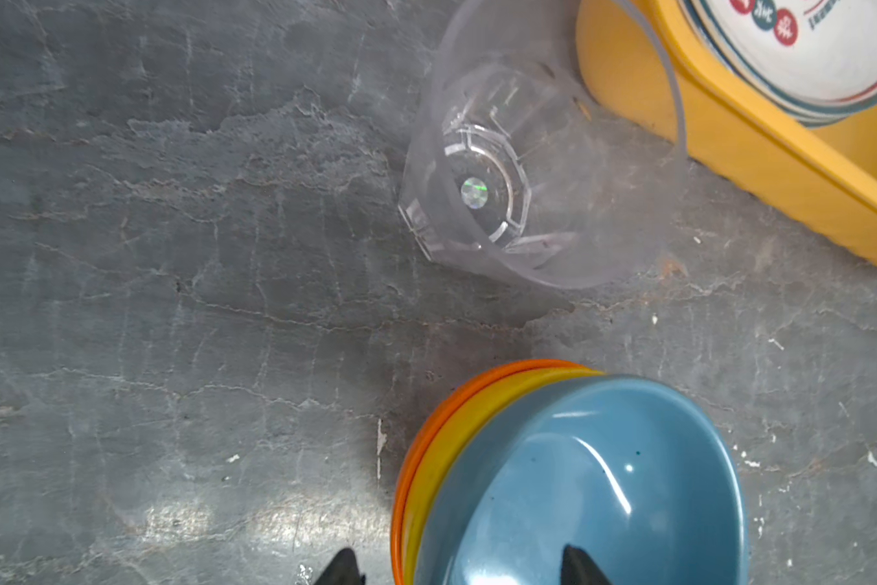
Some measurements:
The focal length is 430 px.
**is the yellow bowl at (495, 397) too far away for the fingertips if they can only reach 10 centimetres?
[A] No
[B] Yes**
[A] No

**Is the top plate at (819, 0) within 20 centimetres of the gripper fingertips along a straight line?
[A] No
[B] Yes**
[A] No

